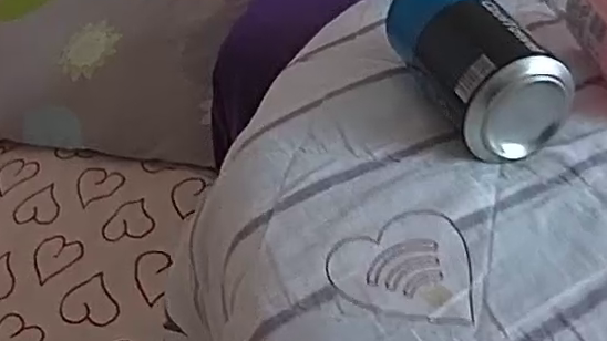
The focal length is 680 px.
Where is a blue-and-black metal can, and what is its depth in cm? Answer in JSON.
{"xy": [483, 69], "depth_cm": 33.0}
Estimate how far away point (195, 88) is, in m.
1.038
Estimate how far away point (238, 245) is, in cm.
34.3
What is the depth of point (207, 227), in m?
0.381
